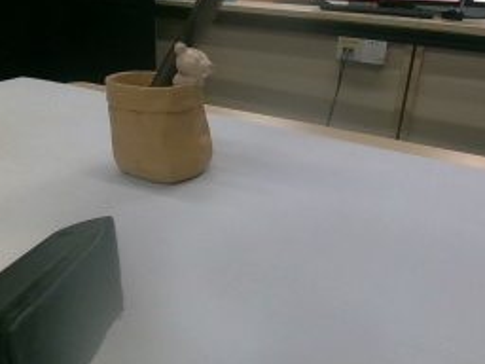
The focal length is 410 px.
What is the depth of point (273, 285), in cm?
23.5
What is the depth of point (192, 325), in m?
0.20
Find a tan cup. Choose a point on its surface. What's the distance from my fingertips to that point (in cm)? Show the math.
Where the fingertips would meet: at (312, 226), depth ~ 11.2 cm
Tan cup: at (158, 122), depth ~ 31.7 cm
Forward = object depth - fingertip depth = 31.7 - 11.2 = 20.5 cm
Right of the fingertips ~ -10.2 cm
Down from the fingertips ~ -6.8 cm
Straight-line distance = sqrt(forward**2 + right**2 + down**2) = sqrt(20.5**2 + (-10.2)**2 + (-6.8)**2) = 23.9 cm
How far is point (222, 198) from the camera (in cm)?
32.4
